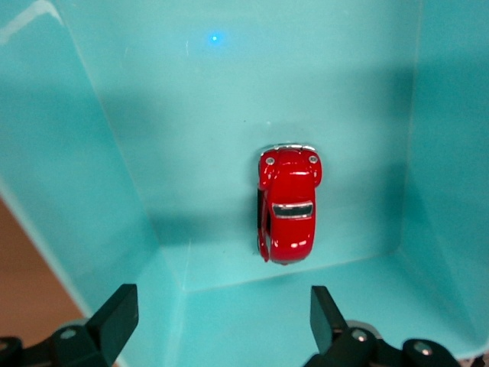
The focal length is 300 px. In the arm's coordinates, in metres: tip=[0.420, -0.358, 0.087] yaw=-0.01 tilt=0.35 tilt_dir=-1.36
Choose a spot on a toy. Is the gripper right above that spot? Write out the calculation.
Toy: pixel (289, 205)
Spot straight below the gripper: (222, 208)
Gap right in the image ~ 0.049 m
Gap up in the image ~ 0.017 m
Image right, in the arm's axes = (cos(yaw), sin(yaw)) = (cos(-0.01), sin(-0.01)) = (1.000, -0.010)
Image up, in the arm's axes = (-sin(yaw), cos(yaw)) = (0.010, 1.000)
Move = gap right * image right + gap up * image up = 0.049 * (1.000, -0.010) + 0.017 * (0.010, 1.000) = (0.049, 0.017) m
Target = tip + move = (0.420, -0.358) + (0.049, 0.017) = (0.469, -0.341) m
Distance to move = sqrt(0.049**2 + 0.017**2) = 0.052 m
Lined up (within 0.02 m)? 0.052 >= 0.02, so no
